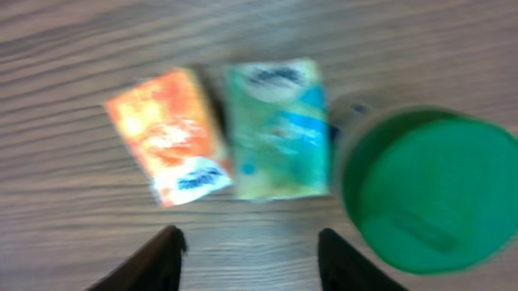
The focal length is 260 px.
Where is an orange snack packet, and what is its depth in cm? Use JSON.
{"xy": [160, 115], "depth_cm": 14.8}
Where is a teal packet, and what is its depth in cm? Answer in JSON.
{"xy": [278, 112], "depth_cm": 14.1}
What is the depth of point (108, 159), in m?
0.183
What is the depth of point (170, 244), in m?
0.078
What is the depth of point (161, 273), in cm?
6.7
